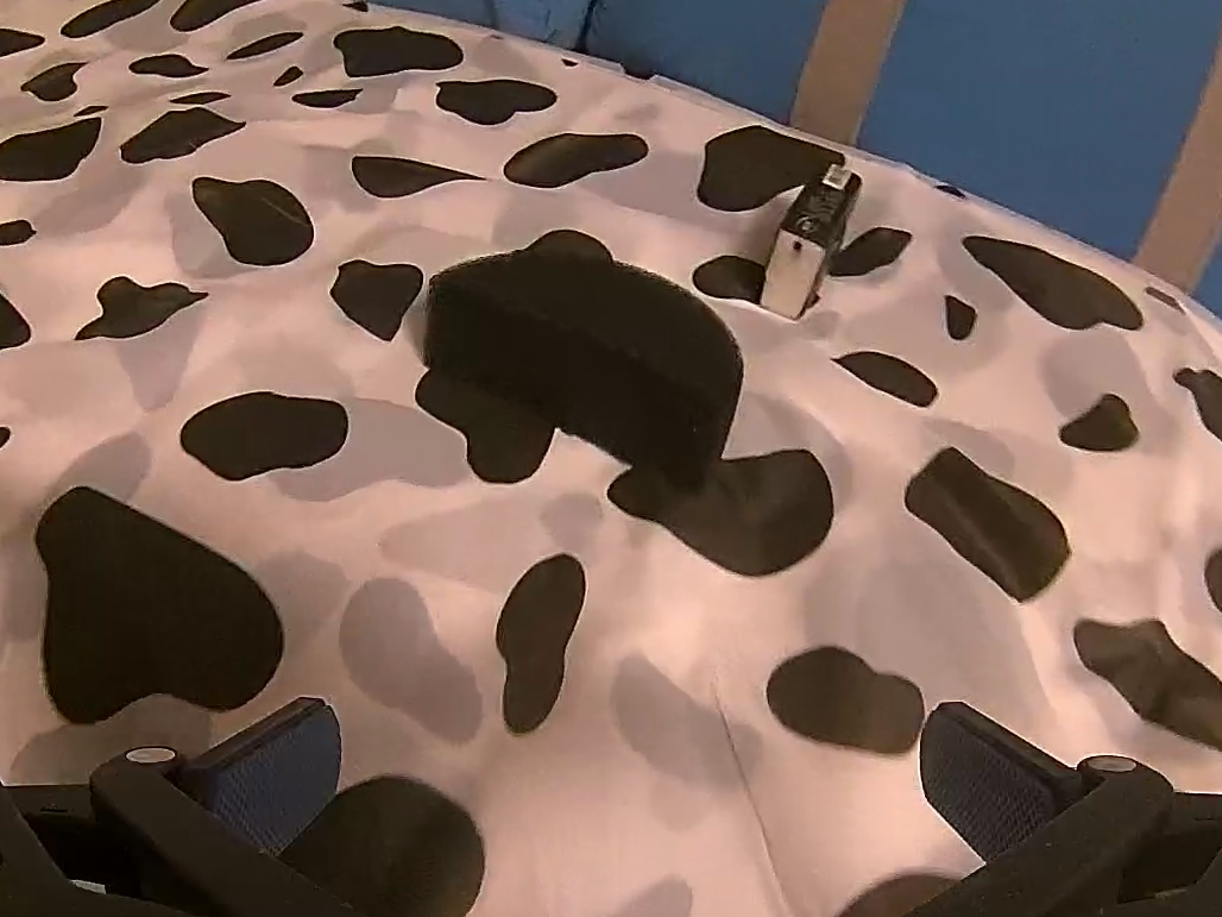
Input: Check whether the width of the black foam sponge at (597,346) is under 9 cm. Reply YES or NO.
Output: YES
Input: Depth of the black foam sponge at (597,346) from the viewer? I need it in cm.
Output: 31.8
